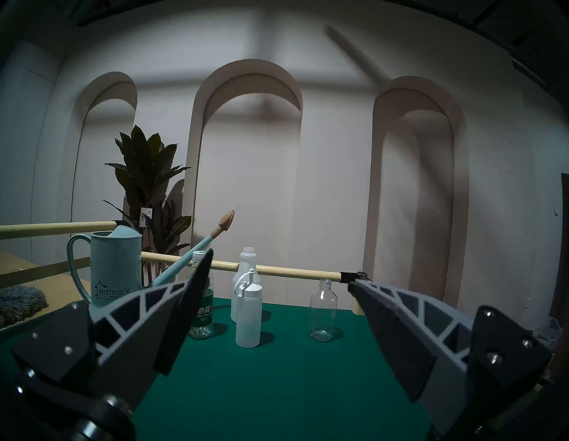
Which is closer to the camera if you compare point 92,299 and point 380,81?
Point 92,299
how far away is point 223,315 from the camera in this shot
Roughly 0.56 metres
Need the farther of point 407,24 and point 348,428 from the camera.
Point 407,24
Estimate depth: point 481,279.
Roughly 1.41 metres
